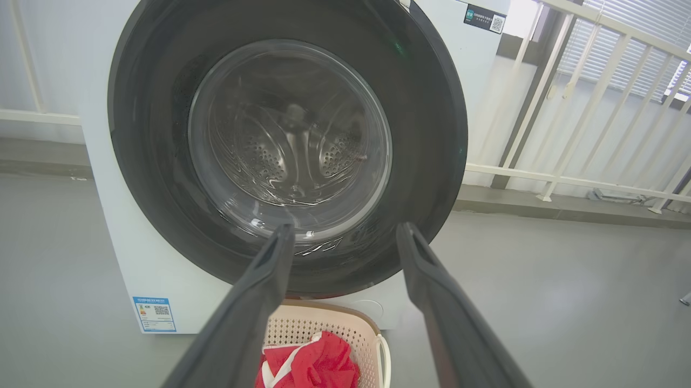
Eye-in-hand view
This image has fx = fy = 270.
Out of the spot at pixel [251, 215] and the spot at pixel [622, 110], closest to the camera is the spot at pixel [251, 215].
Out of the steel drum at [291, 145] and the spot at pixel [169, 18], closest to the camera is the spot at pixel [169, 18].
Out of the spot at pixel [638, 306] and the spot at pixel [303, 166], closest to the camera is the spot at pixel [303, 166].
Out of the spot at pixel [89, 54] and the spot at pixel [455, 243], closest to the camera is the spot at pixel [89, 54].
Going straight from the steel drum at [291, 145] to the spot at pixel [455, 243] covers 36.4 inches.
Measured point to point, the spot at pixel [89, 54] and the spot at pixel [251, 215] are 12.4 inches apart.
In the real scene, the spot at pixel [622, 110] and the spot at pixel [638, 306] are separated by 49.1 inches, point to point.
